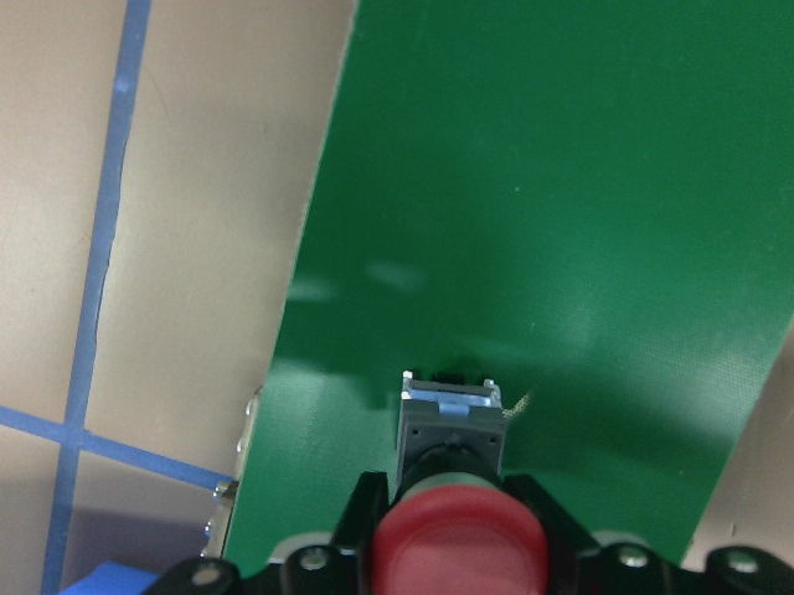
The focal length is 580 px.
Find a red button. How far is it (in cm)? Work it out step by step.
Position in the image: (462, 539)
Edges: (374, 539), (545, 539)
Apparent span = 545 - 374 = 171 px
Physical span: about 3.5 cm
Depth = focal length * physical span / apparent span = 580 * 3.5 / 171 = 11.9 cm
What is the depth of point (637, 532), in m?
0.185
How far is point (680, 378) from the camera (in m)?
0.172
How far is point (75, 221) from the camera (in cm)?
25.2
